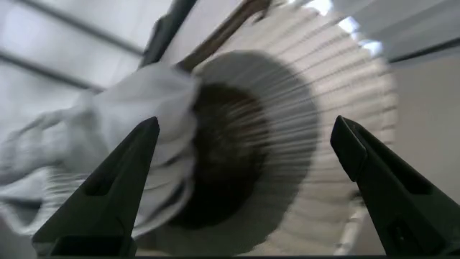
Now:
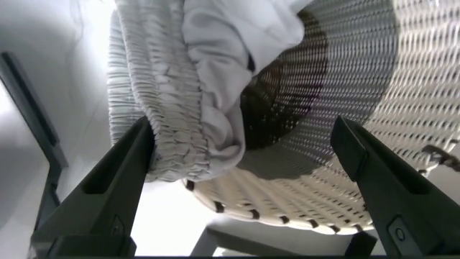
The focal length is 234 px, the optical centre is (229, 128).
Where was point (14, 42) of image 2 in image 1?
out of view
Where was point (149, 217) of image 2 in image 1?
out of view
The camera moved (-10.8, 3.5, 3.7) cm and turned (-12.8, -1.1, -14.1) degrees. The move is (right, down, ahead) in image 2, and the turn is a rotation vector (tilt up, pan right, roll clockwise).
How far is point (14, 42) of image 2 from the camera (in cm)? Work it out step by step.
In image 1: out of view, so can't triangulate
Estimated depth: about 43.1 cm
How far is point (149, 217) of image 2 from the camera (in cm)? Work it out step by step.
In image 1: out of view, so can't triangulate
Estimated depth: about 58.9 cm
